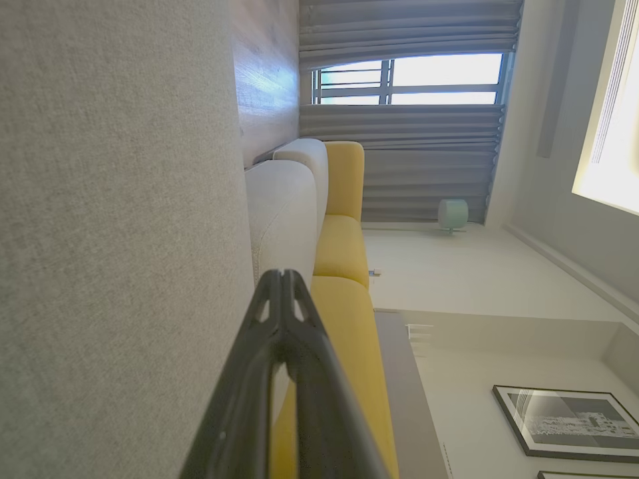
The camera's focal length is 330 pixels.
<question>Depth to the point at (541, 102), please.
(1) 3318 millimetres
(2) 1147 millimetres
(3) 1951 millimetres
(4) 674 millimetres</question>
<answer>(1)</answer>
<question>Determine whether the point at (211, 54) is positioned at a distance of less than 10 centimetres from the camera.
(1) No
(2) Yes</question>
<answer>(1)</answer>
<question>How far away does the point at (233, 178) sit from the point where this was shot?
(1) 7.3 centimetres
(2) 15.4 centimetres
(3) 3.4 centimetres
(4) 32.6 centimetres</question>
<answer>(4)</answer>
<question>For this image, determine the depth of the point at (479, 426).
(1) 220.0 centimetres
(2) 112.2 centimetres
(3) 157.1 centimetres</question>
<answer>(3)</answer>
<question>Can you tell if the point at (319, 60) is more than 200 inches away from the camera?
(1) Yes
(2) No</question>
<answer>(2)</answer>
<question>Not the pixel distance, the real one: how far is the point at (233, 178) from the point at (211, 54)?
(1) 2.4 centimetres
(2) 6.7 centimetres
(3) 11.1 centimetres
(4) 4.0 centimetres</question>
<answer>(3)</answer>
